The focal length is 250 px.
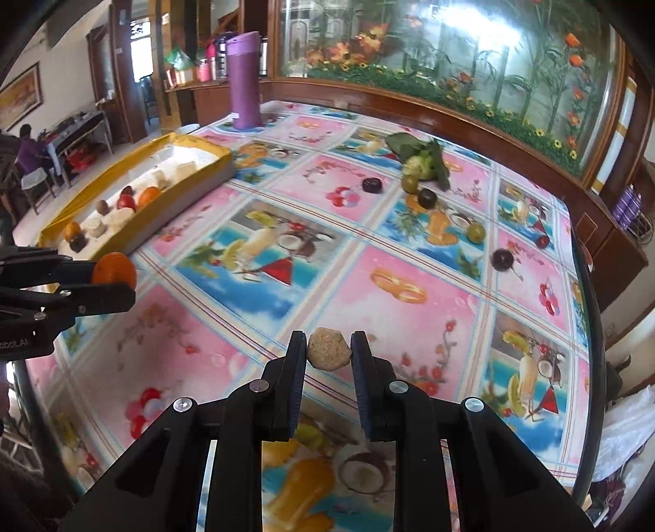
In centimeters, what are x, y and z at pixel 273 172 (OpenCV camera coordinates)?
(-7.2, -14.1, 32.6)

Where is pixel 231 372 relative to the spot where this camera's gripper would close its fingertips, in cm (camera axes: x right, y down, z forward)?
(-6.7, 3.3, 3.0)

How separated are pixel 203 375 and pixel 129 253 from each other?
0.570ft

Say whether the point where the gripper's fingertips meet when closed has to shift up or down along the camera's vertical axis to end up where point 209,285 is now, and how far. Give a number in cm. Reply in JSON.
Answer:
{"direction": "up", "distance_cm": 2.6}

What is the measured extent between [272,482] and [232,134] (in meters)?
0.542

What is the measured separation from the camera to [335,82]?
3.351 ft

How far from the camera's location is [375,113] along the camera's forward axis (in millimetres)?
1062

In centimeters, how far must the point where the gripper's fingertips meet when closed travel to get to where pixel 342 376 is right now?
5.0

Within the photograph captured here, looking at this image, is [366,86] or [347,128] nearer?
[347,128]

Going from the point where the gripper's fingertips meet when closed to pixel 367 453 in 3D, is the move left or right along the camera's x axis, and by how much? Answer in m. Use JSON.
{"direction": "right", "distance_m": 0.026}

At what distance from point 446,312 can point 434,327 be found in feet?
0.069

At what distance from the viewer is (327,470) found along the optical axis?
0.399 feet

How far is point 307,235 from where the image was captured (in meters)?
0.247

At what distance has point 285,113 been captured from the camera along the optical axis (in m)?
0.498

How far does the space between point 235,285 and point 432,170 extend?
12.07 inches

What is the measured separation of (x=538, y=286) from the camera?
0.742 feet

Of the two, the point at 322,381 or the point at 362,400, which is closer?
the point at 362,400

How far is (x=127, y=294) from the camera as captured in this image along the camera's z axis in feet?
0.385

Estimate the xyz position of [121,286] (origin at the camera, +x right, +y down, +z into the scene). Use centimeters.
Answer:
(-12.1, 0.8, 11.3)

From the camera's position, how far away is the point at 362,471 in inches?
4.78

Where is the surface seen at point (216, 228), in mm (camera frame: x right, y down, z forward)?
(-117, -48, 250)

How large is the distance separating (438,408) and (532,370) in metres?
0.185

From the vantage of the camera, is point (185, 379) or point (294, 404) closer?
point (294, 404)

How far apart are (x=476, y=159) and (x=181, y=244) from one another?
1.622 ft

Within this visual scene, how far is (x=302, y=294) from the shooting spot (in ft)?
0.672

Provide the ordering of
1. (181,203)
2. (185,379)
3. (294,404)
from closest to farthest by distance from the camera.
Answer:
1. (294,404)
2. (185,379)
3. (181,203)

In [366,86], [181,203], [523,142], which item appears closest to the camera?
[181,203]
